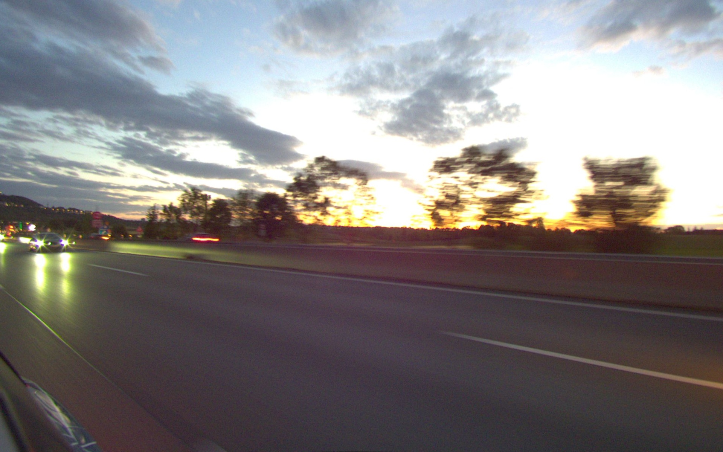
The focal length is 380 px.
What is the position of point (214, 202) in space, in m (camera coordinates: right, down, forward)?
(-23.58, -3.52, 62.64)

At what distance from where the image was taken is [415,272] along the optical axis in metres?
10.7

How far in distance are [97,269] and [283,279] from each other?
912 centimetres

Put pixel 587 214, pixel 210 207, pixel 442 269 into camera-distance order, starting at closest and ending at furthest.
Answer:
pixel 442 269 < pixel 587 214 < pixel 210 207

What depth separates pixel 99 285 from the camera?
34.6ft

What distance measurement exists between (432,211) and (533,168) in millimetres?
9126

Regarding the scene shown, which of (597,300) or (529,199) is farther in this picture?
(529,199)

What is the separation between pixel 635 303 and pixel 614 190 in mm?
25756

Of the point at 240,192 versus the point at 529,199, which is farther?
the point at 240,192

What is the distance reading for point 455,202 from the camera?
109 feet

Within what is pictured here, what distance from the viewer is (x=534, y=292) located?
27.9ft

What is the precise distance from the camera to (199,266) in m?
16.2

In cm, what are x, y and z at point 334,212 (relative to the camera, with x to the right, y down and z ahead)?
(-241, -138, 4328)

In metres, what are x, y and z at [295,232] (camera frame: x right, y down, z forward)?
(-8.07, 0.96, 49.68)

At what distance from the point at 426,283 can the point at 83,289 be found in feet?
29.3

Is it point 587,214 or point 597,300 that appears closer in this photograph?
point 597,300

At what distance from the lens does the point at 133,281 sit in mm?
11125

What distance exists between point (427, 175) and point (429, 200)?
8.49ft

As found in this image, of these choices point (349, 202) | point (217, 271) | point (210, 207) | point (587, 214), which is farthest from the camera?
point (210, 207)

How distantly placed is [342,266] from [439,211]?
23604 mm

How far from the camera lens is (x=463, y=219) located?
34.0 meters

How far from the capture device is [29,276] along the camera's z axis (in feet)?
42.8

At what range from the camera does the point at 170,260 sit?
19546 millimetres
